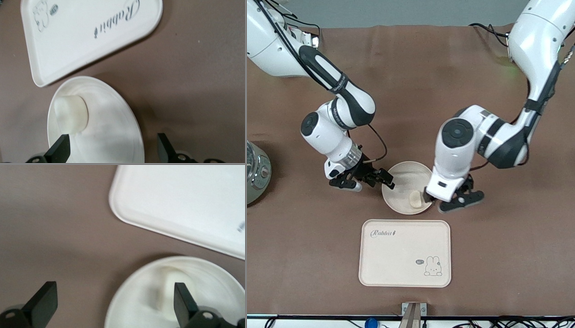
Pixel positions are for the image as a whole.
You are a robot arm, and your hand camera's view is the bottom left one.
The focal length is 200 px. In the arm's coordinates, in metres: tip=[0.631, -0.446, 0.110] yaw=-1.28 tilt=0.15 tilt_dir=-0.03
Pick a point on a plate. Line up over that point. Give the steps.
Plate: at (131, 314)
Going straight down, the gripper lands at: (116, 268)
Offset right in the picture ≈ 0.018 m
Offset up in the picture ≈ -0.064 m
Picture right, in the arm's axes = (cos(yaw), sin(yaw)) = (cos(-1.28), sin(-1.28)) = (0.287, -0.958)
Picture up, in the arm's axes = (-sin(yaw), cos(yaw)) = (0.958, 0.287)
Move = offset right × picture right + offset up × picture up = 0.018 × (0.287, -0.958) + (-0.064) × (0.958, 0.287) = (-0.056, -0.036) m
Target = tip + move = (0.631, -0.446) + (-0.056, -0.036) = (0.575, -0.482) m
Length of the move = √((-0.056)² + (-0.036)²) = 0.067 m
Already lined up (within 0.02 m)? 0.067 ≥ 0.02, so no
